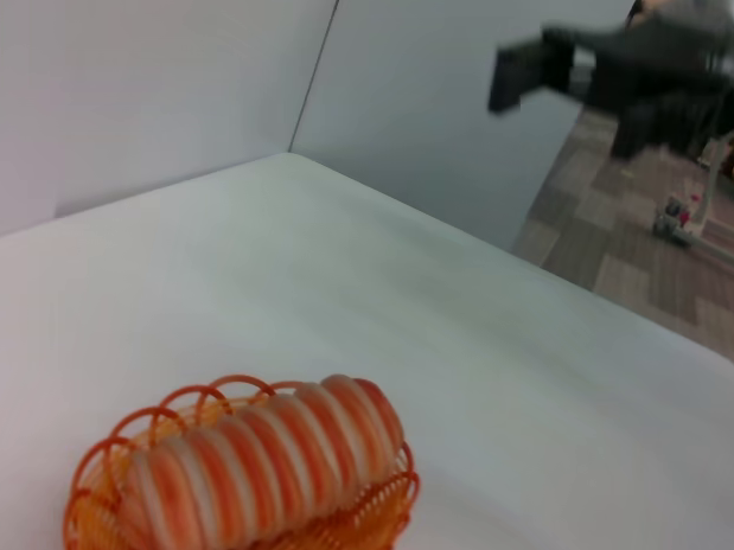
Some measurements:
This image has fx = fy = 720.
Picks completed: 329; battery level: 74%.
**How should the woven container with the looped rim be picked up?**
Gently, by its rim, keeping it level.

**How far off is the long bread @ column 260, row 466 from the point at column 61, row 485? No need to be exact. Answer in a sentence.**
The 3D distance between the point at column 61, row 485 and the long bread @ column 260, row 466 comes to 104 mm.

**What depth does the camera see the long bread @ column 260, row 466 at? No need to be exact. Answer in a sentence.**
The z-distance from the camera to the long bread @ column 260, row 466 is 311 mm.

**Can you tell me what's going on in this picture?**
A striped, bread-like item sits in an orange basket on a white table, with a blurry dark gripper-like shape above and a wood-look floor in the background.

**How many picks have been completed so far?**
So far, 329 picks have been completed.

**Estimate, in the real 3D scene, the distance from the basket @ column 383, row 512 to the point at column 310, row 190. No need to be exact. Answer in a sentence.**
The vector from the basket @ column 383, row 512 to the point at column 310, row 190 has a length of 505 mm.

